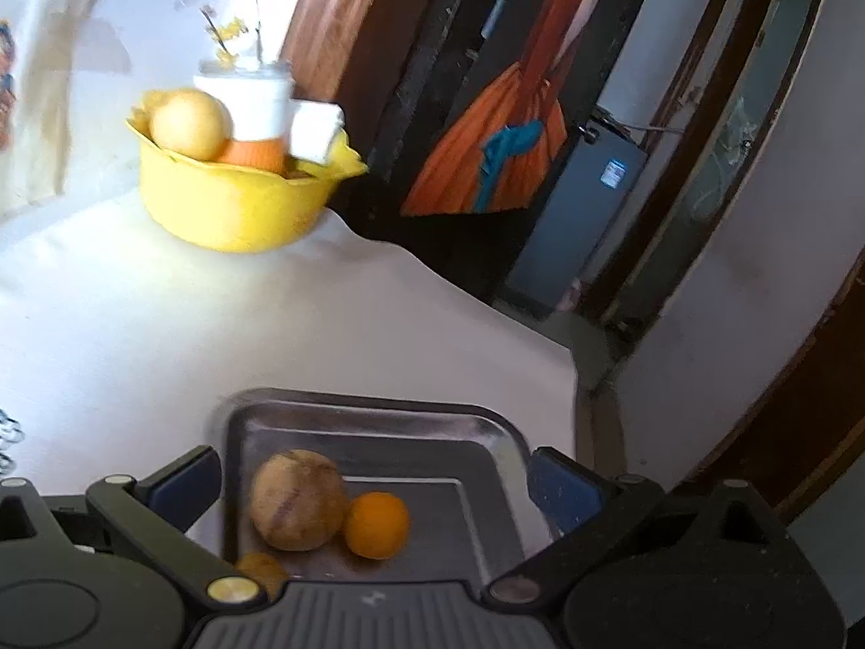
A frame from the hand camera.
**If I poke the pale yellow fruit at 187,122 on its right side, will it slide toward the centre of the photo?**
no

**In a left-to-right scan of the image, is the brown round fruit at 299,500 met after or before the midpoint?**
before

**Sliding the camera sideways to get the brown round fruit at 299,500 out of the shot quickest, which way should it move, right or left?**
right

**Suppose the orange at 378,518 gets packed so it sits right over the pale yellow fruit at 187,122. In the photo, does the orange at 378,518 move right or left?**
left

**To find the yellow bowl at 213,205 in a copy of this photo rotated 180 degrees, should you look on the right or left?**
right

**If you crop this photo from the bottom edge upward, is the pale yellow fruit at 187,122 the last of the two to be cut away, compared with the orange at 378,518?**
yes

